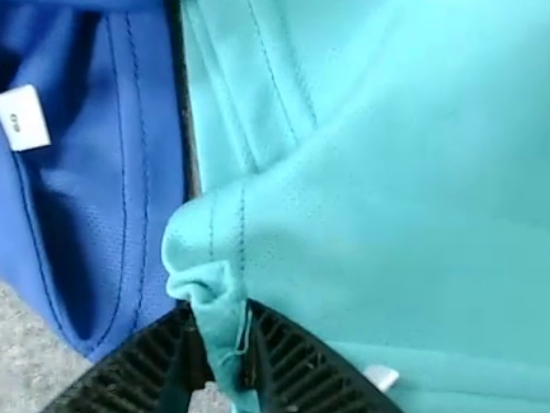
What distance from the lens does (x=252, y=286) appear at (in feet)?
0.44

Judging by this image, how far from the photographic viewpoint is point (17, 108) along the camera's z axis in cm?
13.2

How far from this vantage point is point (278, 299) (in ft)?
0.45

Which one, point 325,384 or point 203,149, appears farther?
point 203,149

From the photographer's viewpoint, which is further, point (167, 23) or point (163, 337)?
point (167, 23)

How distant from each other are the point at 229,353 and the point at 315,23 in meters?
0.08

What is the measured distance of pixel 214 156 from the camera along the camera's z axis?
5.73 inches

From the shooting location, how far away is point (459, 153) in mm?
133

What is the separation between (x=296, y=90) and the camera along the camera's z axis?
0.458ft

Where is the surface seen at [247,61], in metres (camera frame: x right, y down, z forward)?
(-0.007, -0.035, 0.140)

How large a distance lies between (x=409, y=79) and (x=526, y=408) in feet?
0.26

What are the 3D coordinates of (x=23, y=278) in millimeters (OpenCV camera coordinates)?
(-62, 18, 140)

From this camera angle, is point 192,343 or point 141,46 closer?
point 192,343

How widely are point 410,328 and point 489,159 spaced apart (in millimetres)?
42

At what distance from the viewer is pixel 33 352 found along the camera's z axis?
0.16 meters

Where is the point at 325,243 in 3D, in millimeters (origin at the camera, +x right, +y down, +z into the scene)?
(12, 9, 135)

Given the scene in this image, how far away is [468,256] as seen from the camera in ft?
0.44

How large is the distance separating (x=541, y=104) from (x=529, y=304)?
0.04m

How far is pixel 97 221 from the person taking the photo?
150 mm

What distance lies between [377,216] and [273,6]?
5.5 centimetres

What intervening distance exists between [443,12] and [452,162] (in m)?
0.03
